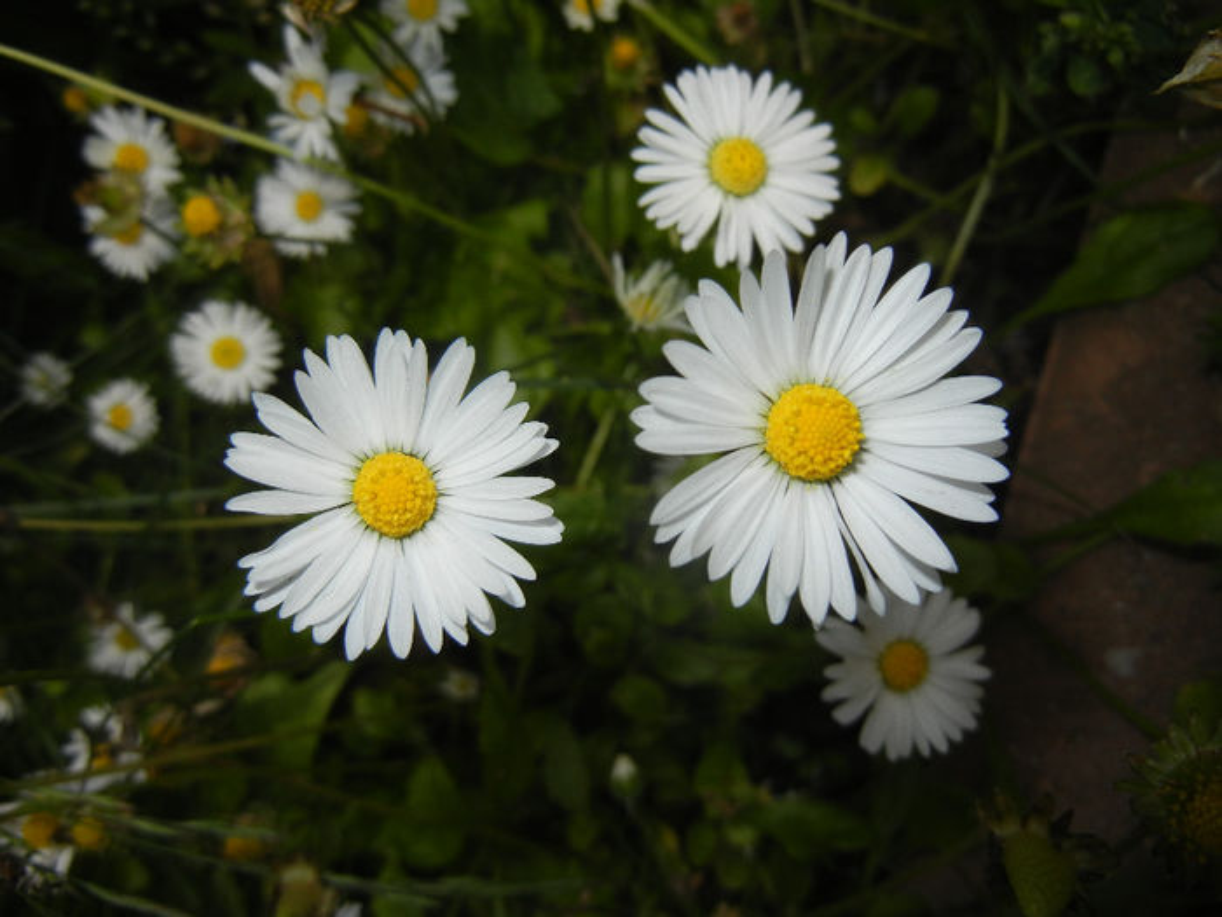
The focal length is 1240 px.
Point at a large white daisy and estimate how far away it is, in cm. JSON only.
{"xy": [824, 434], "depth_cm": 8.3}
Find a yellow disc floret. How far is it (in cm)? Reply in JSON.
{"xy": [812, 432], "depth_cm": 8.3}
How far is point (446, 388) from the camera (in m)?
0.083
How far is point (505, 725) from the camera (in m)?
0.112
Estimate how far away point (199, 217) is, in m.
0.116
